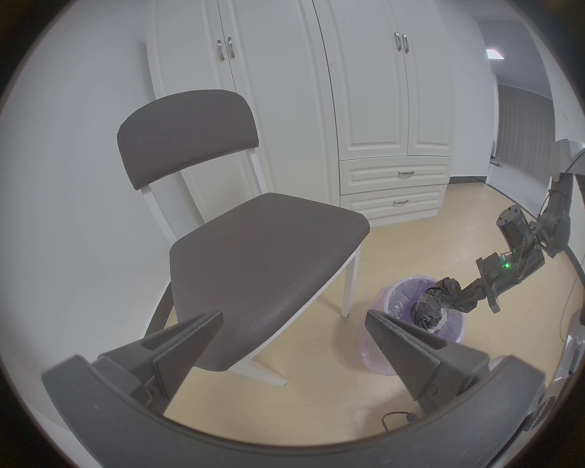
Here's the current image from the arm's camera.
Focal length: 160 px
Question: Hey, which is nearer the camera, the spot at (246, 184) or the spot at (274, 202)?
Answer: The spot at (274, 202)

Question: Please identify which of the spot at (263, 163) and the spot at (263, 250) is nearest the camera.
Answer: The spot at (263, 250)

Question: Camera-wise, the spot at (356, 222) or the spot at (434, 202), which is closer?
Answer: The spot at (356, 222)

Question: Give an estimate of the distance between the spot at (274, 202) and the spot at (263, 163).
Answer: 376 millimeters

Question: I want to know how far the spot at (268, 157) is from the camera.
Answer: 689 millimeters

